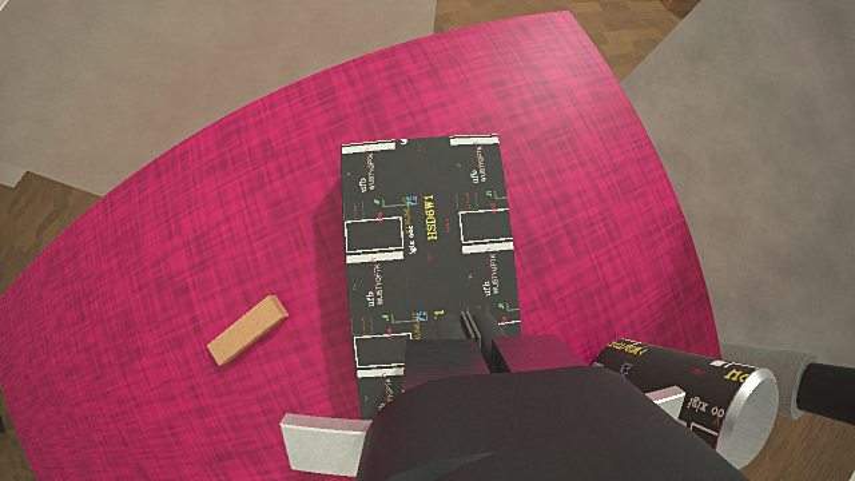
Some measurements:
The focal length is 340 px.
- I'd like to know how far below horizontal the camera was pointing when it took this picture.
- Approx. 82°
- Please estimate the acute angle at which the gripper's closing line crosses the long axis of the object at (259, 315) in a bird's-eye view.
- Approx. 37°
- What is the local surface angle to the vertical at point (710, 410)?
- Approx. 0°
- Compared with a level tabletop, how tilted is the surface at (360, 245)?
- Approx. 0°
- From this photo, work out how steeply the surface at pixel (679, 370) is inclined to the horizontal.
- Approx. 90°
